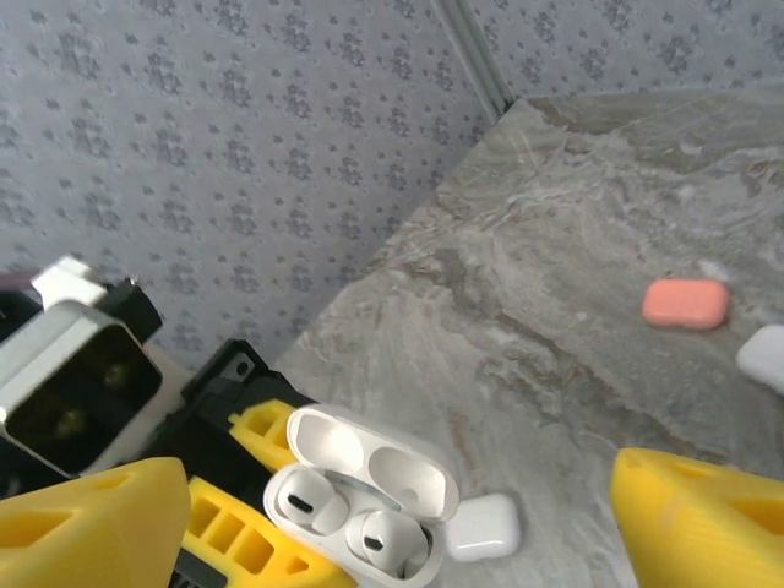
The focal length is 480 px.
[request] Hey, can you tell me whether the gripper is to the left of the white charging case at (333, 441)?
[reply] No
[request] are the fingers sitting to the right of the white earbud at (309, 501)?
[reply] Yes
